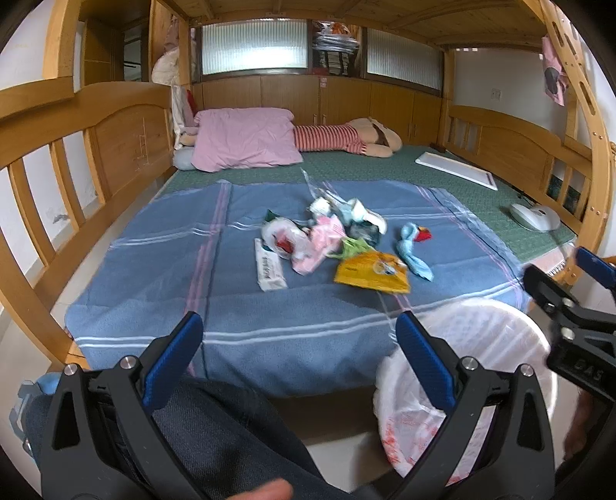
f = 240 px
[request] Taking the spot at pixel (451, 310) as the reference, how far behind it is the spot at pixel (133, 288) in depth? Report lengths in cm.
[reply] From the viewpoint, the spot at pixel (133, 288) is farther than the spot at pixel (451, 310) by approximately 10.5 centimetres.
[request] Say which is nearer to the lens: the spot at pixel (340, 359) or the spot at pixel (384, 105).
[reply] The nearer to the camera, of the spot at pixel (340, 359) and the spot at pixel (384, 105), is the spot at pixel (340, 359).
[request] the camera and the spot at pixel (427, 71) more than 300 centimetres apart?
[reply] no
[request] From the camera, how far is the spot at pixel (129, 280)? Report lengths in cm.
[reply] The distance between the lens and the spot at pixel (129, 280) is 39.0 centimetres.
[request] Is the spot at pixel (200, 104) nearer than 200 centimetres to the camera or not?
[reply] yes
